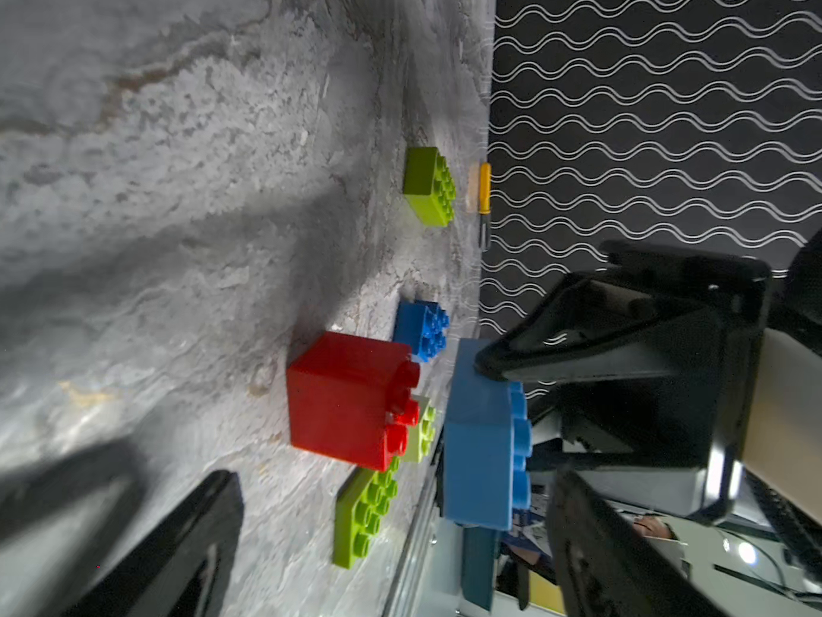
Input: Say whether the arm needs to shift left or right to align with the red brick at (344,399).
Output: left
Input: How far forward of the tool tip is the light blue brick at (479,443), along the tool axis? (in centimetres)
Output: 2.8
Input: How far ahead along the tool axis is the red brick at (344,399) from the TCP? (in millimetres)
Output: 43
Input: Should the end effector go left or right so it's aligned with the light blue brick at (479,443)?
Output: right
